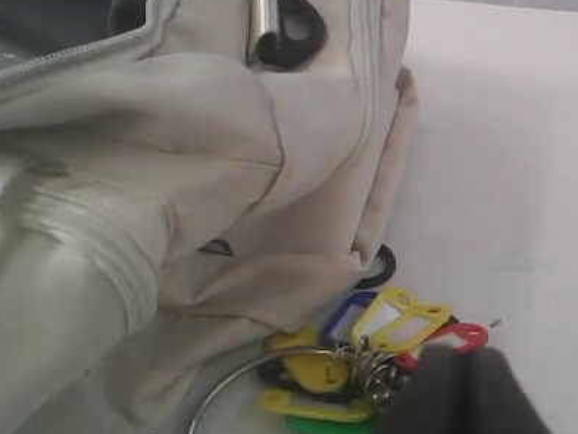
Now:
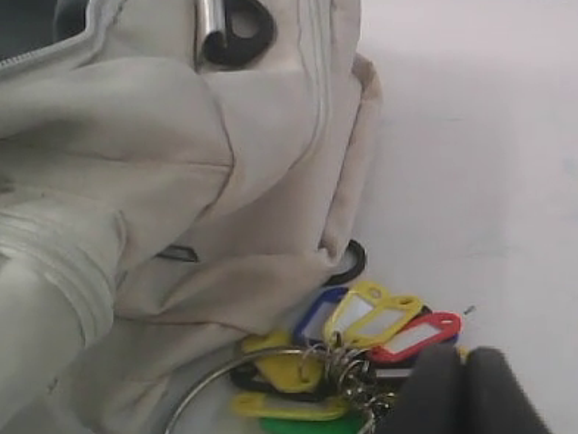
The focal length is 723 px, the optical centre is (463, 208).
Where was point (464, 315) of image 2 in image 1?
[490, 328]
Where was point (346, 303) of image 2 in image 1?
[374, 308]
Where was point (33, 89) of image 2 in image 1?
[95, 78]
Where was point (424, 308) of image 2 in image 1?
[451, 317]
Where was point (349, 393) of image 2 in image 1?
[375, 397]
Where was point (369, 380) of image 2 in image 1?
[396, 386]
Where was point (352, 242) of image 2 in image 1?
[383, 247]
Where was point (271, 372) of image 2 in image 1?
[298, 371]
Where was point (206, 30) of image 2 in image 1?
[261, 30]
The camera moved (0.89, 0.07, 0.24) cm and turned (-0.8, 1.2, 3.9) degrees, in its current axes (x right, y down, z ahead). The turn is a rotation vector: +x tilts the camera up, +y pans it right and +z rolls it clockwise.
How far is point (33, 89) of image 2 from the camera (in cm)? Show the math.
Match in image 1: (95, 78)
Lens distortion: small
Without the rotation = (95, 78) rotated by (0.8, -1.2, -3.9) degrees = (66, 92)
Shift in x = 66 - 33 = 33 px
Pixels from centre = 66 - 463 = -397 px
Depth = (focal length · move right - pixels from centre · move ahead) / shift = (723 · 0.89 - (-397) · 0.24) / 33 = (643.47 - (-95.28)) / 33 = 738.75 / 33 = 22.4 cm
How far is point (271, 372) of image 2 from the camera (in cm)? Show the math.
Match in image 1: (298, 371)
Lens distortion: small
Without the rotation = (298, 371) rotated by (0.8, -1.2, -3.9) degrees = (294, 373)
Shift in x = 294 - 271 = 23 px
Pixels from centre = 294 - 463 = -169 px
Depth = (focal length · move right - pixels from centre · move ahead) / shift = (723 · 0.89 - (-169) · 0.24) / 23 = (643.47 - (-40.56)) / 23 = 684.03 / 23 = 29.7 cm
